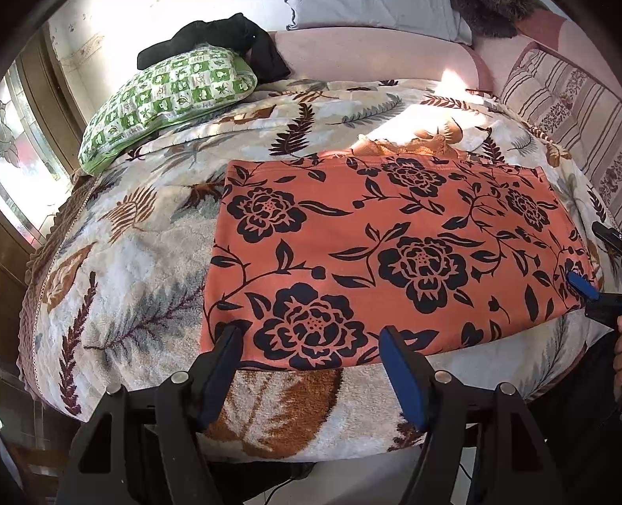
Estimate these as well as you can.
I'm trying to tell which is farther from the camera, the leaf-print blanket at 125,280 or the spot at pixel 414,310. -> The leaf-print blanket at 125,280.
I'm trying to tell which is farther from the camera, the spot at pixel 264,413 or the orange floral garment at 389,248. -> The orange floral garment at 389,248.
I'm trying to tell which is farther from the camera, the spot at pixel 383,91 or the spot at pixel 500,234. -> The spot at pixel 383,91.
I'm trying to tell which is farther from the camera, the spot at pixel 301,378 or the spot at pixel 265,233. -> The spot at pixel 265,233.
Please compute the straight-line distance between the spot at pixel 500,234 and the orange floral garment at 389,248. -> Approximately 5.0 inches.
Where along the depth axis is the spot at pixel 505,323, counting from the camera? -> Approximately 5.7 inches.
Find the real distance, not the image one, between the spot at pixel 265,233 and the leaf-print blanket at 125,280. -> Approximately 7.1 inches.
